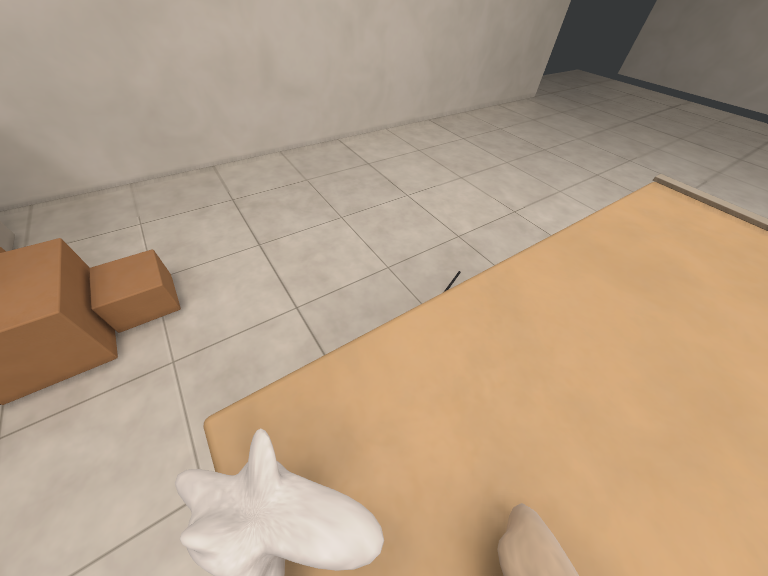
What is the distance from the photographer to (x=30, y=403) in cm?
122.4

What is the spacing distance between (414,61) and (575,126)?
7.016 feet

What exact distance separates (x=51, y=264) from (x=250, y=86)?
6.166 ft

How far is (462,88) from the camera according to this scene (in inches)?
137.90

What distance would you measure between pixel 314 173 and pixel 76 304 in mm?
1823

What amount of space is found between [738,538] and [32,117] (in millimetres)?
3323

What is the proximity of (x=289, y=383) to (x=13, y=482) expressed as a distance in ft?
4.416

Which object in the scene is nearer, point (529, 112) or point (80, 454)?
point (80, 454)

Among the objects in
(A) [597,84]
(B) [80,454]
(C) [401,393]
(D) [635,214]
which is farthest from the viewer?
(A) [597,84]

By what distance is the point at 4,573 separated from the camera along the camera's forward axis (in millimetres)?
902

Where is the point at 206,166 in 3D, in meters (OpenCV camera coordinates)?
(-1.510, -1.034, 2.536)

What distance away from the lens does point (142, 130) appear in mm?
2157

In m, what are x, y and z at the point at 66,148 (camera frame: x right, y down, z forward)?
(-2.131, -0.936, 2.001)

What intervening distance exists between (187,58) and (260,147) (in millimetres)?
745

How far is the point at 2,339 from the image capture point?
41.58 inches

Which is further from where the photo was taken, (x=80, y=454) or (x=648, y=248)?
(x=80, y=454)

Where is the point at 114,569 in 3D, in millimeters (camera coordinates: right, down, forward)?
(-831, 868, 920)

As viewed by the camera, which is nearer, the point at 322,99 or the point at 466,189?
the point at 466,189

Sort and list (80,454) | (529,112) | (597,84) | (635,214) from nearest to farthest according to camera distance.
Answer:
(635,214) → (80,454) → (529,112) → (597,84)

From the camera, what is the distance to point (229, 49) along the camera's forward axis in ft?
7.009

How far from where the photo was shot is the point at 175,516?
1010mm

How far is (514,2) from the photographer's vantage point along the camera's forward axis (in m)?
3.158

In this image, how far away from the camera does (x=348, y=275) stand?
178.9cm
